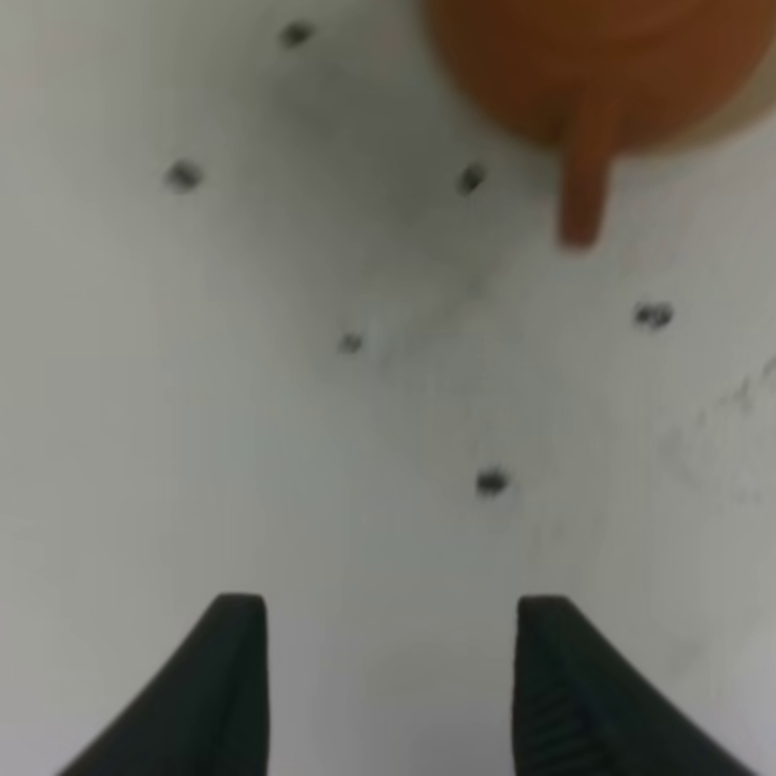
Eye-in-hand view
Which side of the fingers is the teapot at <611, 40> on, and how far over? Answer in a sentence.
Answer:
The left-right offset of the teapot at <611, 40> with respect to the end effector is 63 millimetres to the right.
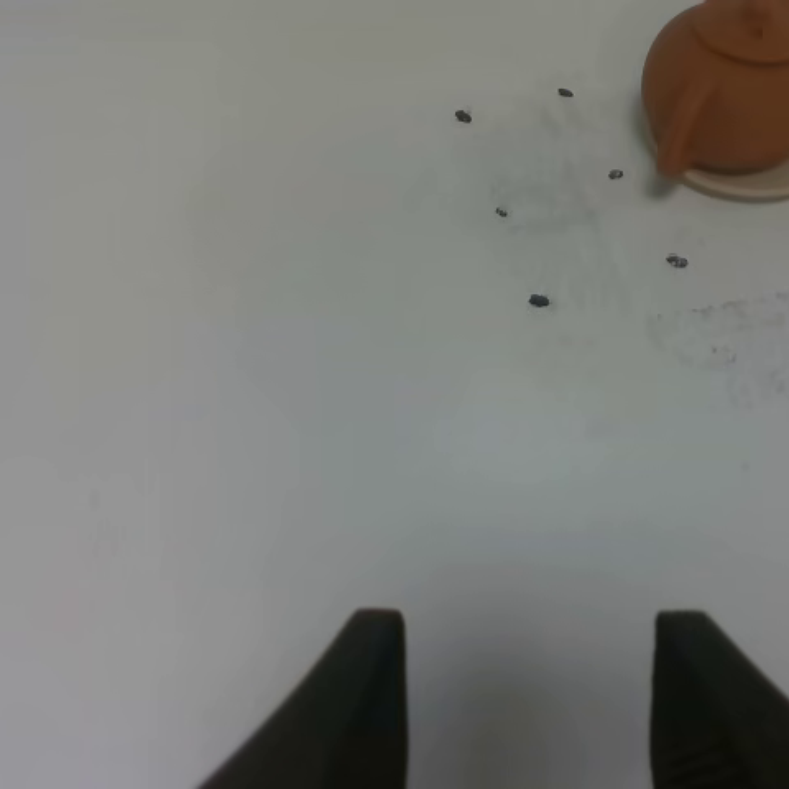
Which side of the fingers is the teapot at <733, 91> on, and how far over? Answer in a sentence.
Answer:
The left-right offset of the teapot at <733, 91> with respect to the end effector is 104 millimetres to the right.
